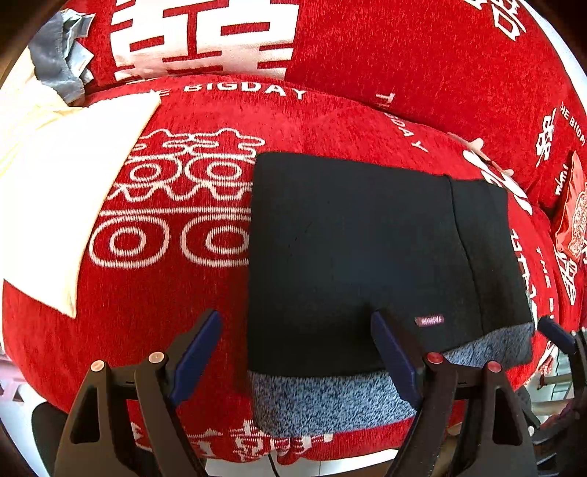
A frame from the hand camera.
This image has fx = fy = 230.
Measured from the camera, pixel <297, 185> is 16 centimetres away.
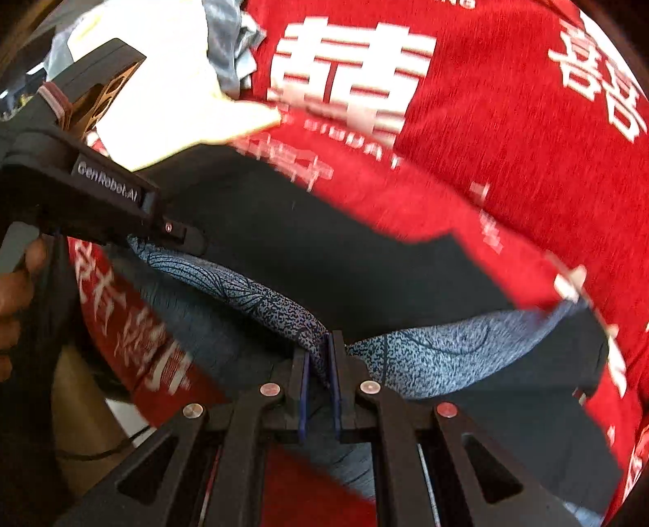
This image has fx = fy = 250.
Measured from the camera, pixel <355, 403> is 7 centimetres away.
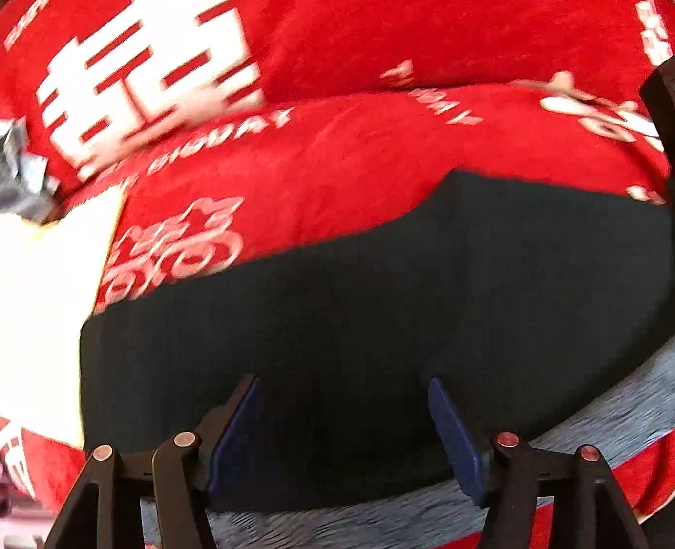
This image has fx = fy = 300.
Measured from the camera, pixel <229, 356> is 16 centimetres away.
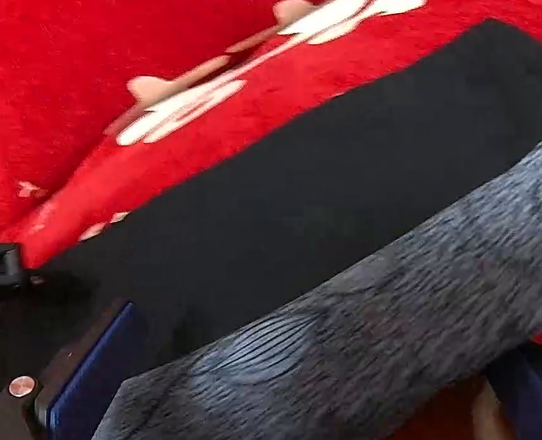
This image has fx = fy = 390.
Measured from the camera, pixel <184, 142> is 32 centimetres away.
